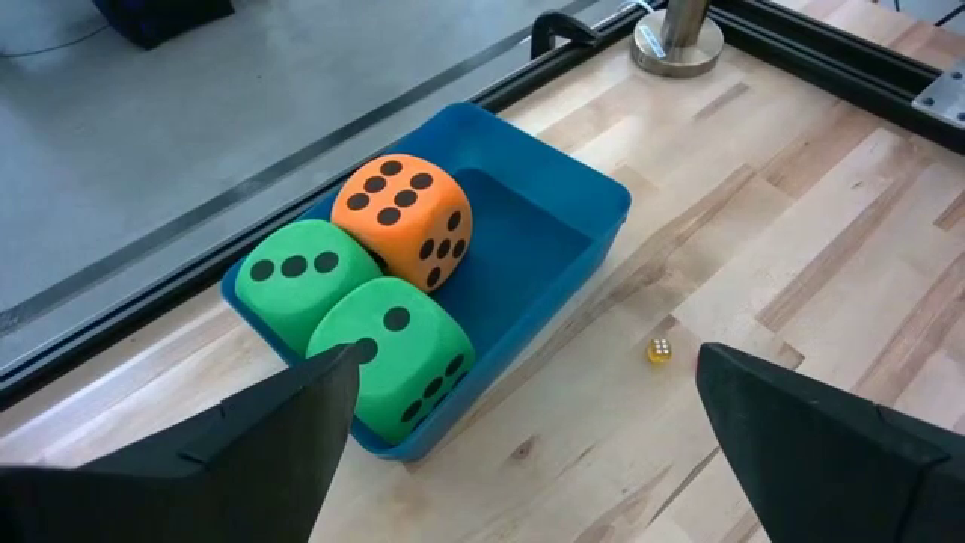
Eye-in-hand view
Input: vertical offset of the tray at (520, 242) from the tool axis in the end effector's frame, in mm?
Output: down 62 mm
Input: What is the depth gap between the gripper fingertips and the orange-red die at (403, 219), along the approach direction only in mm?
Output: ~233 mm
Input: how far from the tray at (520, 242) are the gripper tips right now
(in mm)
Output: ~318 mm
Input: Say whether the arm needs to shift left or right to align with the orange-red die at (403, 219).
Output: left
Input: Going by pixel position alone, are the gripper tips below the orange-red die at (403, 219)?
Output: yes
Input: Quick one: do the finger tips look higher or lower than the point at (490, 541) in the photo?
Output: higher
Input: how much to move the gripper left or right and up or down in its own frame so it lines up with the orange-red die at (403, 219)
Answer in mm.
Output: left 68 mm, then down 23 mm
